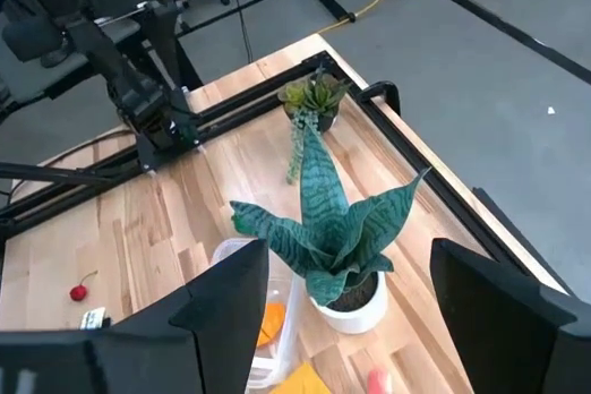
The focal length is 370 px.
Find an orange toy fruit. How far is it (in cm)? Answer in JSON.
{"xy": [273, 318], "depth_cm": 48.7}
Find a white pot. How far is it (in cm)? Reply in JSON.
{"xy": [353, 322], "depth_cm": 43.1}
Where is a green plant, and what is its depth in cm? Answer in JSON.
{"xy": [328, 247], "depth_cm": 39.7}
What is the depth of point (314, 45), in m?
0.853
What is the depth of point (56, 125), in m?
2.486
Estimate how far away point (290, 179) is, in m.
0.640
